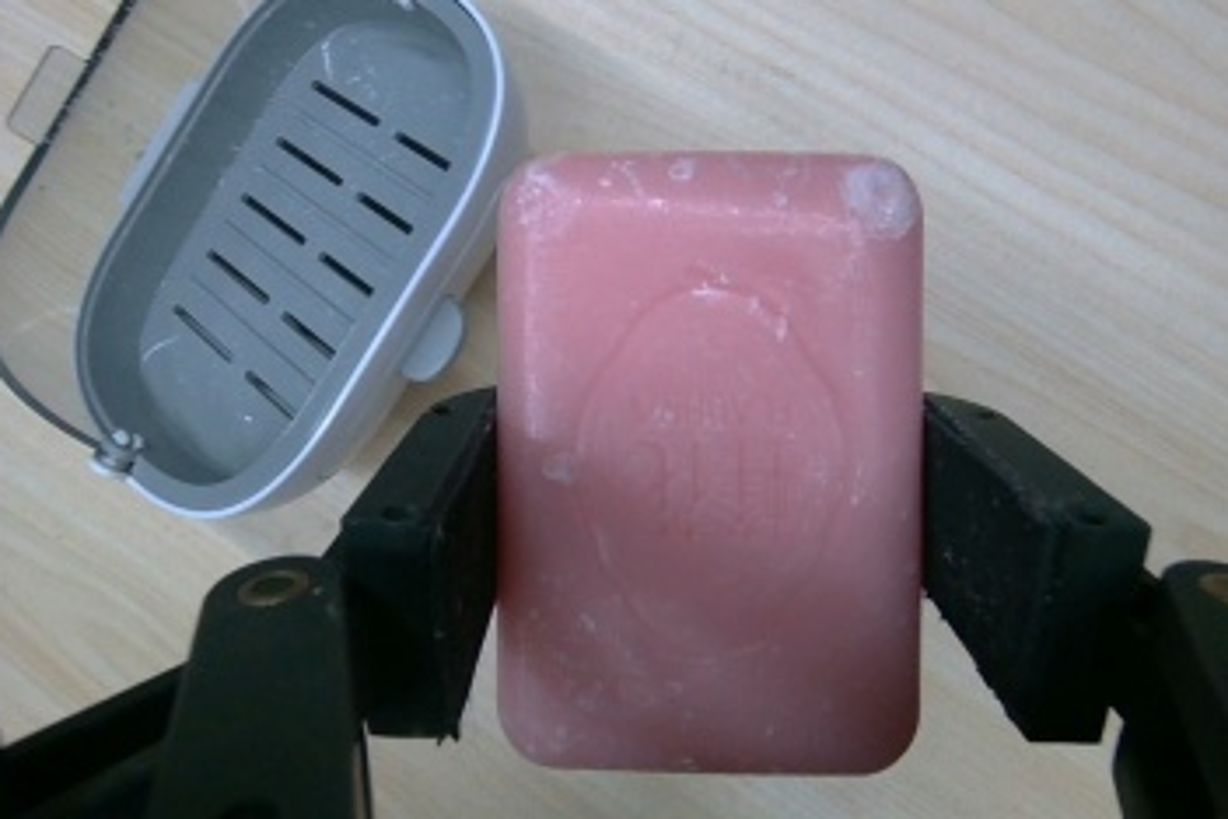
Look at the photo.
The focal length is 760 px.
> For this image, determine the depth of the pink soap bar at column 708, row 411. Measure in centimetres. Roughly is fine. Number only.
8
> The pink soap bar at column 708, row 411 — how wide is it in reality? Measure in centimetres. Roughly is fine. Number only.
5
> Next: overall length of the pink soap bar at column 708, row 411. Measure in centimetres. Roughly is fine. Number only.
7
